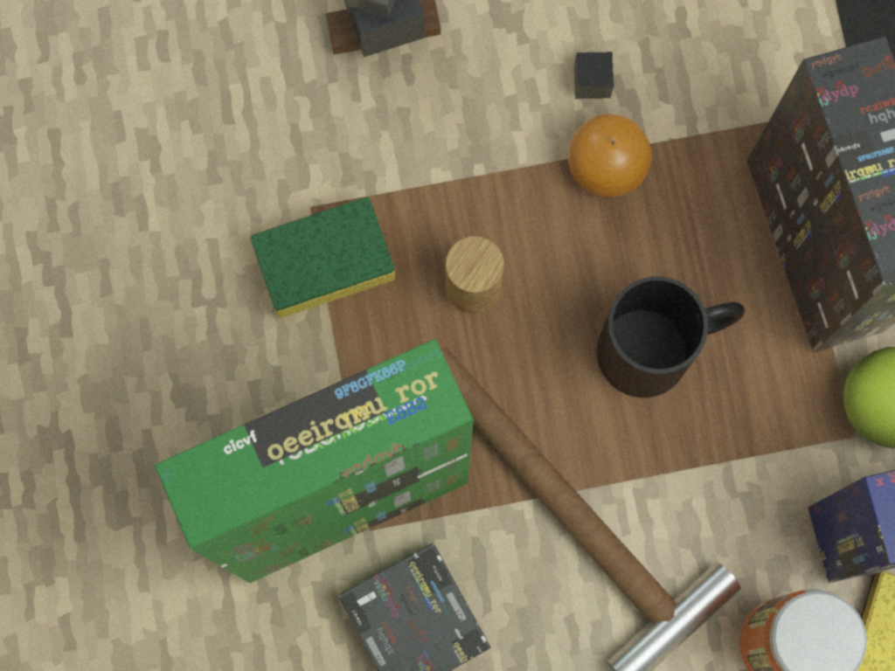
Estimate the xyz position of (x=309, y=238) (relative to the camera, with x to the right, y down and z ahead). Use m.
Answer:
(-0.105, -0.074, 1.308)

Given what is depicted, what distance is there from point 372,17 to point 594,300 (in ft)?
0.90

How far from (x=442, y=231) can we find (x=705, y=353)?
0.22 metres

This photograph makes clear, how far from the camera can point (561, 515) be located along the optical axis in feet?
4.18

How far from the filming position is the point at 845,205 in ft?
3.73

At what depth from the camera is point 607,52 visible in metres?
1.34

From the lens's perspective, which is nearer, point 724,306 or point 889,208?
point 889,208

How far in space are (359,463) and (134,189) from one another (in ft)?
1.47

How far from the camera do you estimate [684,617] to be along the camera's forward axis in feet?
4.12

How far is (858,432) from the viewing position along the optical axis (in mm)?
1310

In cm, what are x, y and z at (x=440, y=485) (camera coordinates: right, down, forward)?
(-0.5, 10.8, 123.5)

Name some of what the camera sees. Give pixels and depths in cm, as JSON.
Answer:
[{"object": "box", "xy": [323, 466], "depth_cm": 99.5}, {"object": "cube", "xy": [593, 75], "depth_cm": 134.0}]

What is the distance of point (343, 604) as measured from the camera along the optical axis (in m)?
1.26

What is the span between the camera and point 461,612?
1256 mm

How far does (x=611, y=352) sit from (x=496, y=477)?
0.14 metres

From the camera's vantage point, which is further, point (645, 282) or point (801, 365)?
point (801, 365)

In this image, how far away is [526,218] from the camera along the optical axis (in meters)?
1.34

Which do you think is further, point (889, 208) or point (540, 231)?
point (540, 231)
